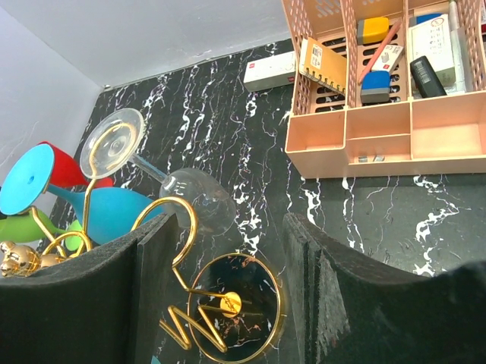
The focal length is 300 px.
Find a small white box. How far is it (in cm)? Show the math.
Pixel: (274, 71)
Opposite edges: (266, 57), (274, 87)
Span in pixels = √((274 − 266)² + (87 − 57)²) = 31 px
True span ≈ 6.2 cm
Depth = focal length × true span / span in pixels = 300 × 6.2 / 31 = 60.0 cm
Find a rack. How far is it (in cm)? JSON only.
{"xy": [433, 136], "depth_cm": 40.4}
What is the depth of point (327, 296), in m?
0.086
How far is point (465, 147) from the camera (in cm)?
38.1
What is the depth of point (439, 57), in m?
0.416
